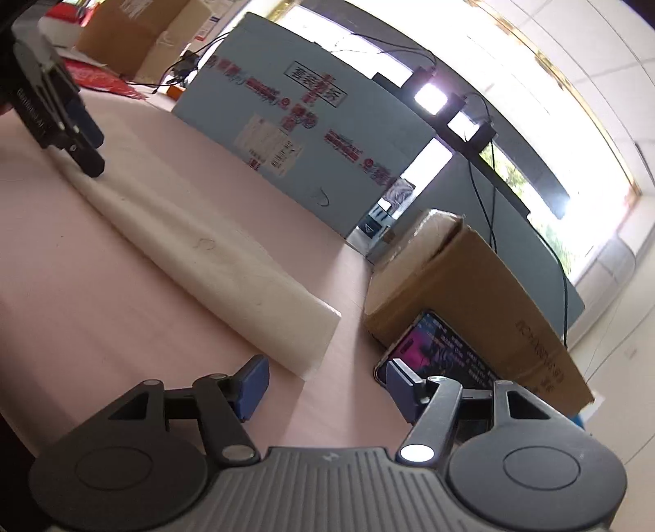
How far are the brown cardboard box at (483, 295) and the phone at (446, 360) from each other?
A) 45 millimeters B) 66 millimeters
B)
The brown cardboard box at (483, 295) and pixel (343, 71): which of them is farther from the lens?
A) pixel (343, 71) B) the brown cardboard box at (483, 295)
A)
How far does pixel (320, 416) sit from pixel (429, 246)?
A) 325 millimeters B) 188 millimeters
B)
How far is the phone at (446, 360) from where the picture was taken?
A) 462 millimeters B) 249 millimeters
B)
